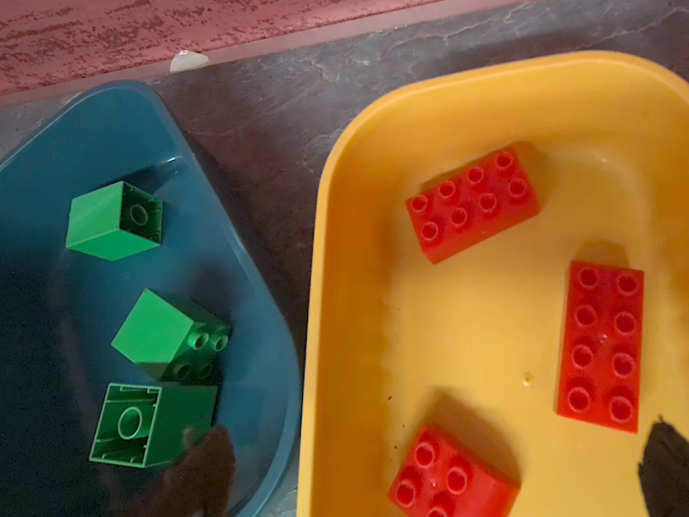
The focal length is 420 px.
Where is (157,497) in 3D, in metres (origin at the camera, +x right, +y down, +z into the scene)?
(-0.031, 0.038, 0.086)

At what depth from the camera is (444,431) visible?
0.669 feet

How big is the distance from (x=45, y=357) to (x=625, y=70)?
35.1 centimetres

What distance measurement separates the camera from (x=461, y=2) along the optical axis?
27.1cm

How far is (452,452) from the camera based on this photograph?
18.4 centimetres

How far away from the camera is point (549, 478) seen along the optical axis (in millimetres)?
181

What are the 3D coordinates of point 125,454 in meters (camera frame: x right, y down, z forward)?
(-0.096, 0.082, 0.228)

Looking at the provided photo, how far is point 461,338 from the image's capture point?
8.31 inches

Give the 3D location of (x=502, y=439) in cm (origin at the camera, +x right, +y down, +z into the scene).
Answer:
(7.4, 7.8, 19.3)

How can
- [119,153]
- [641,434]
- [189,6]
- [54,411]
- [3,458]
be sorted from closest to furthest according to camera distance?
[641,434]
[3,458]
[54,411]
[119,153]
[189,6]

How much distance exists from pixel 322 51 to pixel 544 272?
8.42 inches

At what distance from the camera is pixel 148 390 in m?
0.229

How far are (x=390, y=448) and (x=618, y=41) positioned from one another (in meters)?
0.247

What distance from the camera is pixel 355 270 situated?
0.204 metres

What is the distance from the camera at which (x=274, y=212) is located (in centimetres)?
28.2

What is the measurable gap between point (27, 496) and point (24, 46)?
33.7 cm

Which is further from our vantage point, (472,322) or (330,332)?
(472,322)

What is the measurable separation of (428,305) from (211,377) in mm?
130

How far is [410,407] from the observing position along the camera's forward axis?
21.4 cm

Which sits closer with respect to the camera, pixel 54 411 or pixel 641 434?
pixel 641 434

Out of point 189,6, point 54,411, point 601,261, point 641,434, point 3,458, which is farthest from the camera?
point 189,6

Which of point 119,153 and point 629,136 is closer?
point 629,136

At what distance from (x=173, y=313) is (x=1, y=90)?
376 mm
